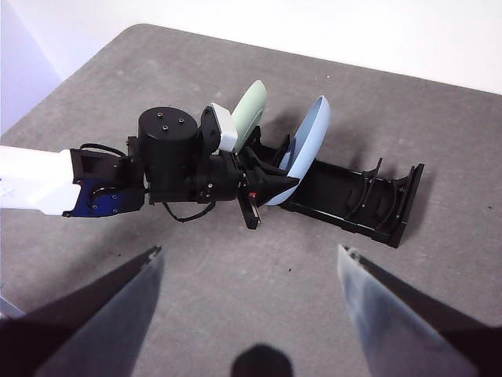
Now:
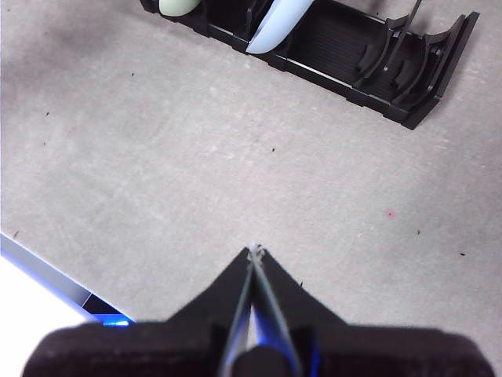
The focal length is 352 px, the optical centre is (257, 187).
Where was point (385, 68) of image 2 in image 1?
[363, 205]
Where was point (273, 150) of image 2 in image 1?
[290, 270]
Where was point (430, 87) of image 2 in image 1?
[397, 216]
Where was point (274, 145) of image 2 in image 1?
[291, 266]
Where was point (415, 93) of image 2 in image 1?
[391, 220]
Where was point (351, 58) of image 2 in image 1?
[341, 199]
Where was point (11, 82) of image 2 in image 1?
[94, 234]
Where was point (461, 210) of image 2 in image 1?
hidden
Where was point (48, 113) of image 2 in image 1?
[119, 255]
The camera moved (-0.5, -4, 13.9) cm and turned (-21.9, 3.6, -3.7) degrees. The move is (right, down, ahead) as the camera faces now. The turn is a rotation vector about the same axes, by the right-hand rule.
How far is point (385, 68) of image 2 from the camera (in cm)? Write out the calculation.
Match in image 1: (363, 205)
Lens distortion: small
Without the rotation = (363, 205) rotated by (21.9, -3.6, 3.7) degrees = (347, 74)
Shift in x = 347 - 385 = -38 px
Pixels from centre = 347 - 257 = 90 px
Depth = (focal length × move right - pixels from centre × move ahead) / shift = (352 × (-0.5) - 90 × 13.9) / (-38) = (-176 - 1251) / (-38) = -1427 / (-38) = 37.6 cm
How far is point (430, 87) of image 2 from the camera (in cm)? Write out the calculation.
Match in image 1: (397, 216)
Lens distortion: small
Without the rotation = (397, 216) rotated by (21.9, -3.6, 3.7) degrees = (379, 88)
Shift in x = 379 - 430 = -51 px
Pixels from centre = 379 - 257 = 122 px
Depth = (focal length × move right - pixels from centre × move ahead) / shift = (352 × (-0.5) - 122 × 13.9) / (-51) = (-176 - 1695.8) / (-51) = -1871.8 / (-51) = 36.7 cm
